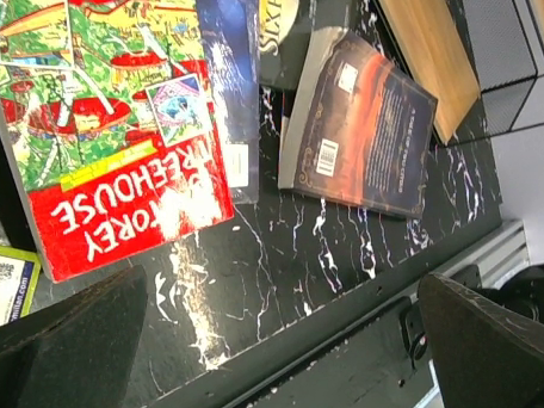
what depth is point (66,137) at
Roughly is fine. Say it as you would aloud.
ten inches
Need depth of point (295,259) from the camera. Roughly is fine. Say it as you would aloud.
seventeen inches
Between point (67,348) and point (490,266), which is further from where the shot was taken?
point (490,266)
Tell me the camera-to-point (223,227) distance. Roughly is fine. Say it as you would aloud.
fifteen inches
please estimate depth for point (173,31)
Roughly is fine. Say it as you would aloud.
twelve inches
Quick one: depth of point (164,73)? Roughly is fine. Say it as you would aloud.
twelve inches
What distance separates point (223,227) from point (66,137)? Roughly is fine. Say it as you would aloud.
six inches
